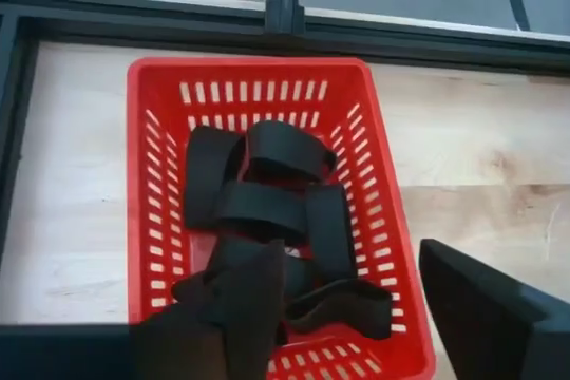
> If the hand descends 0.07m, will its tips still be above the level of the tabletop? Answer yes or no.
Yes
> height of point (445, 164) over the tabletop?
0.000m
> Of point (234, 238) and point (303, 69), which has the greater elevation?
Point (303, 69)
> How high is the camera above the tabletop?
0.198m
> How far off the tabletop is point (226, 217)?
0.032m
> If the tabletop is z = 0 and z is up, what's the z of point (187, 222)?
0.016m
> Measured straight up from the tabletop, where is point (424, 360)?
0.057m
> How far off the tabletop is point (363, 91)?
0.055m
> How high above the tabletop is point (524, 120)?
0.000m
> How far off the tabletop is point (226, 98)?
0.036m
